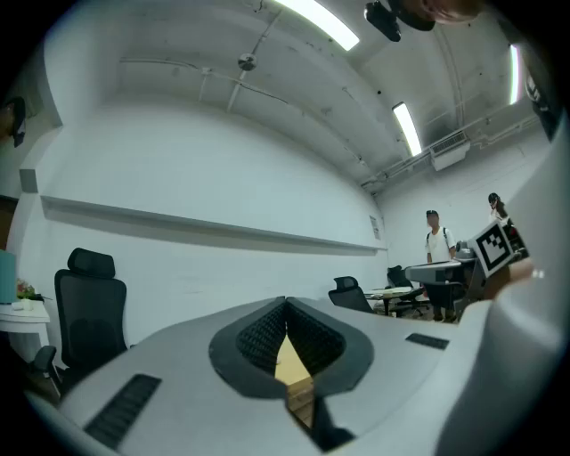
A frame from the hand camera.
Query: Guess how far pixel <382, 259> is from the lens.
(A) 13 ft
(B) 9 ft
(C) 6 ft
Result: B
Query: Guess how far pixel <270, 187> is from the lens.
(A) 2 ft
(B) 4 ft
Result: B
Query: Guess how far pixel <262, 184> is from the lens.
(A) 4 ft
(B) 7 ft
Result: A
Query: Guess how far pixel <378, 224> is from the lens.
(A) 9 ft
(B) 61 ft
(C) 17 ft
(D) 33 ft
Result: A
